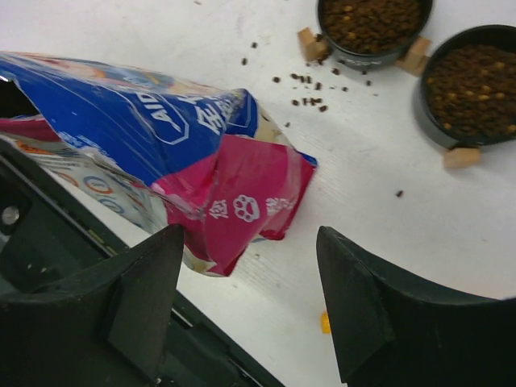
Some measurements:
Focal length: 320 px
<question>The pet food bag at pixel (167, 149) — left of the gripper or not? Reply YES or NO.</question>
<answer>YES</answer>
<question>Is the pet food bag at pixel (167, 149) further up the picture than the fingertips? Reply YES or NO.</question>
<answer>YES</answer>
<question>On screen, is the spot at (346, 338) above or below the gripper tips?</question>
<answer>below</answer>
